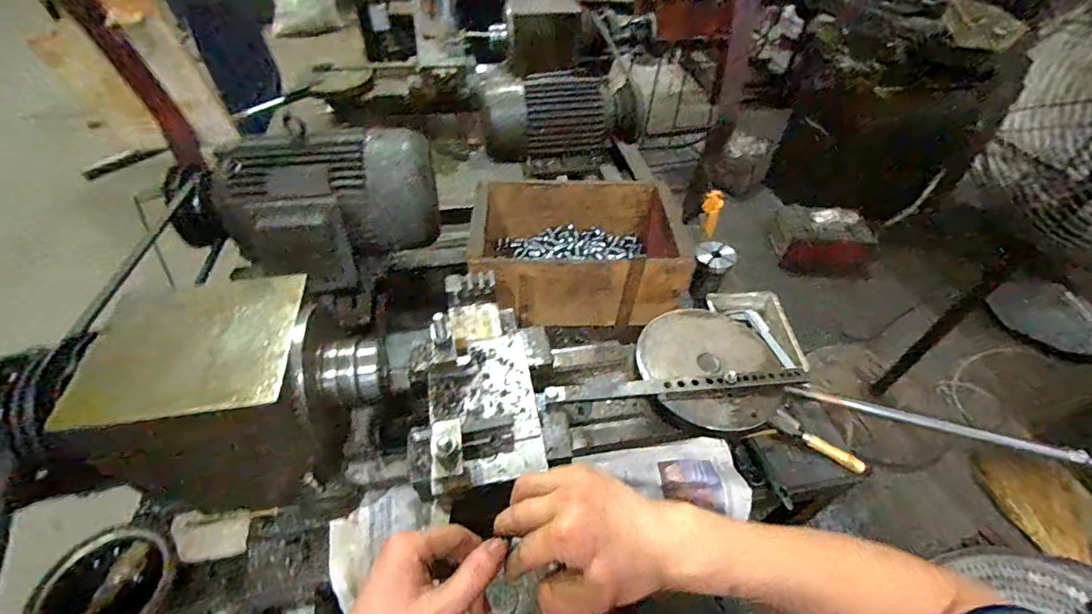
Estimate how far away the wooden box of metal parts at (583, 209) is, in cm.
84.5
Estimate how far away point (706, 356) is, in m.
0.605
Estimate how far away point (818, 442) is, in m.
0.675
